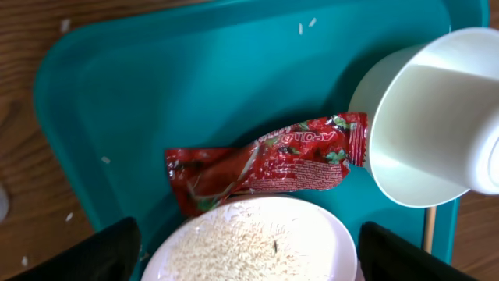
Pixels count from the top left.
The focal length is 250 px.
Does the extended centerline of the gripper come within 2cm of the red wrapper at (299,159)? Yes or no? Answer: No
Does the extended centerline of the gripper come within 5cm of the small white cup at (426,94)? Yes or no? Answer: No
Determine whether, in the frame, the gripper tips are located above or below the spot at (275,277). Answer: Above
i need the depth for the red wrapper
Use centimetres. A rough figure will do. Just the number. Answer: 17
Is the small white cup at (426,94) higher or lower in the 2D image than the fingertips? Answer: Higher
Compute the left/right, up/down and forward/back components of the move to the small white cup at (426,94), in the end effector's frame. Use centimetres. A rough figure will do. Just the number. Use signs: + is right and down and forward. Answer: [10, -3, 7]
